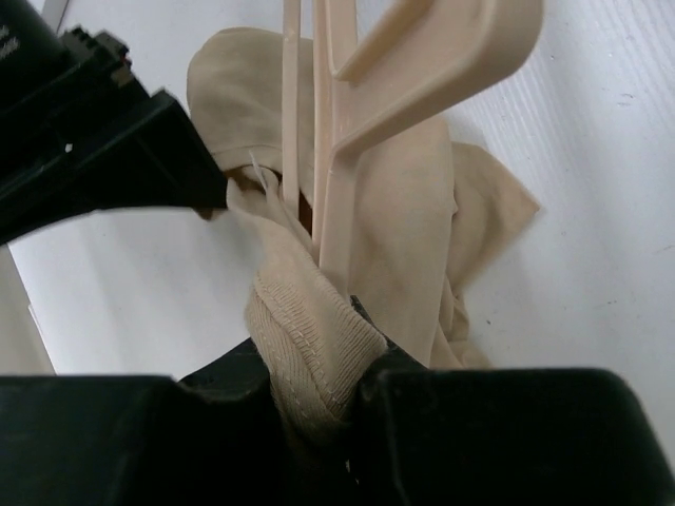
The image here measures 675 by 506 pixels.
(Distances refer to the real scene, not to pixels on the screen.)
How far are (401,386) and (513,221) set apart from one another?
9.80 inches

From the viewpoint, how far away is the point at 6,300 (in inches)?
19.49

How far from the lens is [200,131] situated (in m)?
0.28

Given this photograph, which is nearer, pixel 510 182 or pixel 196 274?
pixel 510 182

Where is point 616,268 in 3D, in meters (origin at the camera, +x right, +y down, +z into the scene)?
(0.167, 0.006, 0.247)

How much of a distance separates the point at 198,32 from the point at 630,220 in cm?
34.6

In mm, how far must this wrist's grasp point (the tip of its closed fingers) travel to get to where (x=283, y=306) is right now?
62

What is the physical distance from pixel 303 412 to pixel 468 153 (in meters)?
0.23

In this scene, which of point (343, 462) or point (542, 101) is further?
point (542, 101)

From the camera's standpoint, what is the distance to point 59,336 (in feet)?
1.55

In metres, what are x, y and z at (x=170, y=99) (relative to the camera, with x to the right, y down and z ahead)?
(-0.076, -0.071, 0.182)

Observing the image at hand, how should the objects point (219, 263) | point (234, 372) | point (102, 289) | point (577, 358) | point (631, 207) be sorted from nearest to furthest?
point (234, 372) < point (631, 207) < point (577, 358) < point (219, 263) < point (102, 289)

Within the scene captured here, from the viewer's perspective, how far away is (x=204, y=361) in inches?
15.29

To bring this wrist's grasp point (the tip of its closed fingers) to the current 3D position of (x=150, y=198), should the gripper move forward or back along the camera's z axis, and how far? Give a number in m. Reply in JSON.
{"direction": "forward", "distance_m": 0.059}

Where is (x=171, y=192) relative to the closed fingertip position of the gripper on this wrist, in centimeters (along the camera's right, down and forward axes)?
(-8.2, -5.1, 6.4)

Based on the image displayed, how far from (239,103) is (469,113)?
0.501 feet

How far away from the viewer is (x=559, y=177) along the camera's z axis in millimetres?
252

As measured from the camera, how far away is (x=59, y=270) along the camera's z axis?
45.5 cm

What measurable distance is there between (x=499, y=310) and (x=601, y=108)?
0.448ft

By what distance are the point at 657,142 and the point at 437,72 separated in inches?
9.44

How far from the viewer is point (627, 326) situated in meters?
0.25

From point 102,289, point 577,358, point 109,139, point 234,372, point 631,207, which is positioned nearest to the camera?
point 234,372

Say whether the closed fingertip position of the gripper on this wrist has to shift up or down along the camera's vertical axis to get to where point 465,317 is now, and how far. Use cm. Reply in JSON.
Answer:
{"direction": "down", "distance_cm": 2.3}

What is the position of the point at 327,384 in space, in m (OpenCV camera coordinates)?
(-0.002, 0.024, 0.078)

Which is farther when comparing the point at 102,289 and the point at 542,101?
the point at 102,289

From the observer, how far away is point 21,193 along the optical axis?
0.16 m

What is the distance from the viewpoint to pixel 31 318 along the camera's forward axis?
494 mm
